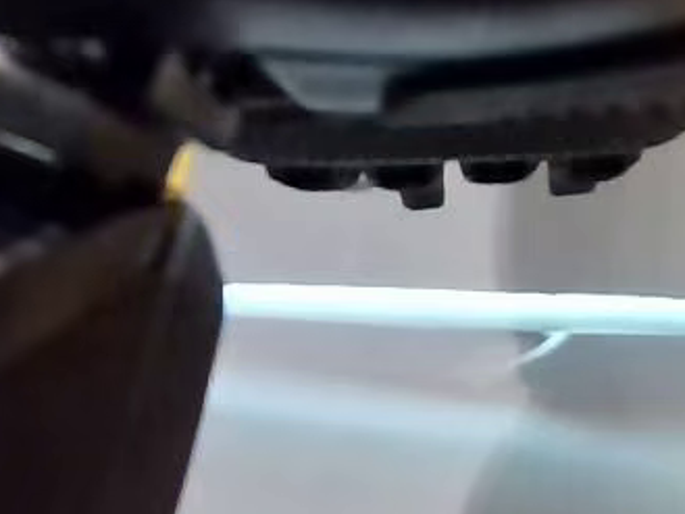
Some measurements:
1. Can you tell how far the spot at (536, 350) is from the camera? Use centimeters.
95.7 centimeters
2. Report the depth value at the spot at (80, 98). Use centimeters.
5.4 centimeters
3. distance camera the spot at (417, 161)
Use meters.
0.081 meters
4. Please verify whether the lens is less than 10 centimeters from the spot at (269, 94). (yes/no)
Yes
